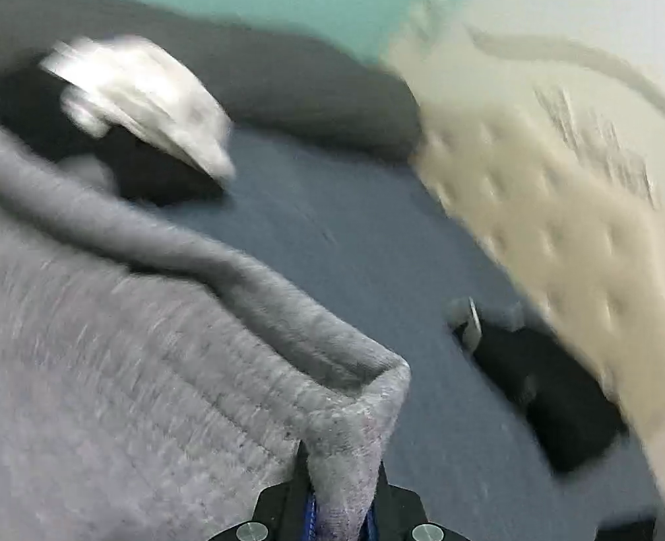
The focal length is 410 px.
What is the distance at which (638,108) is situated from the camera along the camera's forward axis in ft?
2.07

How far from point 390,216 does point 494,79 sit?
0.53 metres

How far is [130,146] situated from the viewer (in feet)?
1.50

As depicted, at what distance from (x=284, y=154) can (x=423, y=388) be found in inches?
21.83

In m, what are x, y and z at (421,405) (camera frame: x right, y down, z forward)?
(0.099, 0.147, 0.421)

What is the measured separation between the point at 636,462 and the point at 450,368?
1.436 ft

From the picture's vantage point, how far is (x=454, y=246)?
0.84m

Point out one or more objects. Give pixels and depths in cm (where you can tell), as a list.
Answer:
- grey knit garment (105,371)
- cream tufted headboard (600,226): 69.7 cm
- black garment (547,397): 45.5 cm

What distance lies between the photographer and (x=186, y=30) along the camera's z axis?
696 mm

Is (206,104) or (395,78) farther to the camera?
(395,78)

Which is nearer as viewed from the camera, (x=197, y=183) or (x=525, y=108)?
(x=197, y=183)

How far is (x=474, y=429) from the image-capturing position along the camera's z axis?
427 millimetres

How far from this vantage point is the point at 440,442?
389mm

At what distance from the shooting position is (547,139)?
0.81 m

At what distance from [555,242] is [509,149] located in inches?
10.11

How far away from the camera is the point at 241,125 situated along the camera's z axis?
0.77 m

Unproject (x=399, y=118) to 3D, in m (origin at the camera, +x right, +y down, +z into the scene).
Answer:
(0.161, -0.378, 0.941)

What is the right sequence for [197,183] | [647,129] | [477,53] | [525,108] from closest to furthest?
[197,183] < [647,129] < [525,108] < [477,53]
